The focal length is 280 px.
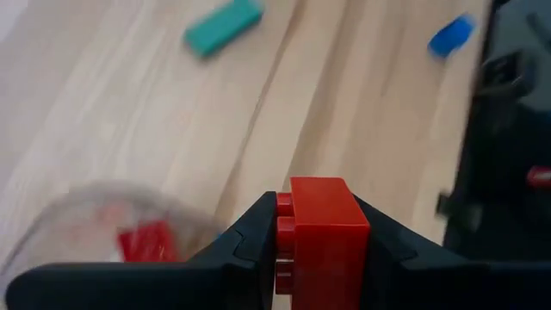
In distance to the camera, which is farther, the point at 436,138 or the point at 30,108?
the point at 436,138

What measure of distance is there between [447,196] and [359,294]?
0.274 m

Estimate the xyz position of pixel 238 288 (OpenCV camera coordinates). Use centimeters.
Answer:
(-0.7, 2.2, 4.8)

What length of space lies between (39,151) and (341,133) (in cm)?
24.5

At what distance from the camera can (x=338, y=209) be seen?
79 mm

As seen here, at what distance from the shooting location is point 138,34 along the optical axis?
0.228 m

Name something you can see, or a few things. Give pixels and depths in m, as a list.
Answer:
- red brick (324, 232): 0.071 m

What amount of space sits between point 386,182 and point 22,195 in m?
0.301

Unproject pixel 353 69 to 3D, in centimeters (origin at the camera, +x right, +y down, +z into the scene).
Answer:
(7.8, -9.1, 28.7)

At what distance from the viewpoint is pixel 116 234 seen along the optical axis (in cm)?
20.5

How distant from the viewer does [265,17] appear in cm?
26.5

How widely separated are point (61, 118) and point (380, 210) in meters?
0.283

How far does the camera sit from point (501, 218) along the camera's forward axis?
0.320 metres

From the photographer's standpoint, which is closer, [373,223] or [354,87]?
[373,223]

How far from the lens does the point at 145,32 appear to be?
0.230 m

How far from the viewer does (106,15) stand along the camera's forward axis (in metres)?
0.223

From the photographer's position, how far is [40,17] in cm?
20.9

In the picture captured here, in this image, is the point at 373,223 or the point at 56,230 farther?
the point at 56,230
